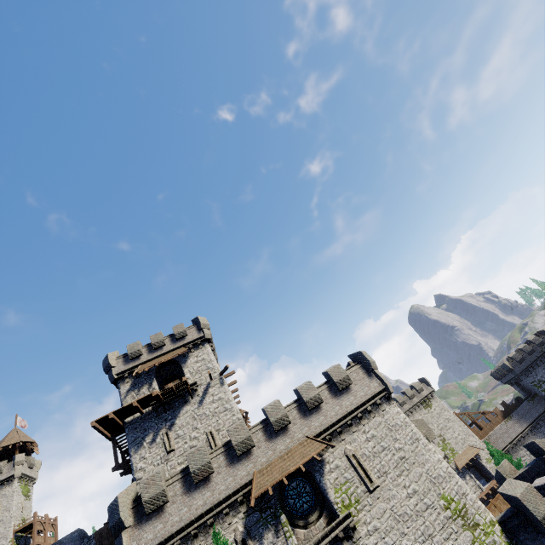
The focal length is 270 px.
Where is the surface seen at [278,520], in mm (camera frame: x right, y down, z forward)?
(339, 15187, 16672)

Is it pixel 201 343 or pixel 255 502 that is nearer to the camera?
pixel 255 502

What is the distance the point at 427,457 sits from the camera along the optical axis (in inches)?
752

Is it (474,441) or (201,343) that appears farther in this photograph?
(474,441)

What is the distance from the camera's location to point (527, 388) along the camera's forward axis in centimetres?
5450

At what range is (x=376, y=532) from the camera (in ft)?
53.5

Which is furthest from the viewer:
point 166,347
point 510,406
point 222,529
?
point 510,406

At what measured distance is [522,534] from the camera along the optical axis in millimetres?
16078

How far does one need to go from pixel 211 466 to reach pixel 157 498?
3455 mm

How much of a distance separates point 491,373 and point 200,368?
220 ft

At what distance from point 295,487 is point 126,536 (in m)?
10.4

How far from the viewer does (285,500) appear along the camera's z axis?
18.0 meters

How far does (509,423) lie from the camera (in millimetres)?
50781

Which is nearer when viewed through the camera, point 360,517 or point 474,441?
point 360,517

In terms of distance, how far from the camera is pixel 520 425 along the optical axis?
50.3 m

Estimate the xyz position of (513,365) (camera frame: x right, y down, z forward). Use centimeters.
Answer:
(4792, 1857, 5428)

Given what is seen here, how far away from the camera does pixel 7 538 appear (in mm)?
41781

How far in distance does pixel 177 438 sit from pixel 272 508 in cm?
1145

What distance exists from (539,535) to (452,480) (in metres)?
4.37

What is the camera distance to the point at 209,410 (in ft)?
86.9

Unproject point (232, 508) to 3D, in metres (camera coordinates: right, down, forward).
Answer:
(-2.53, 14.80, 17.06)

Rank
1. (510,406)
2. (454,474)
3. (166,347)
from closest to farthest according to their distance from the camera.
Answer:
(454,474), (166,347), (510,406)

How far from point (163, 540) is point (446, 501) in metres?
17.5
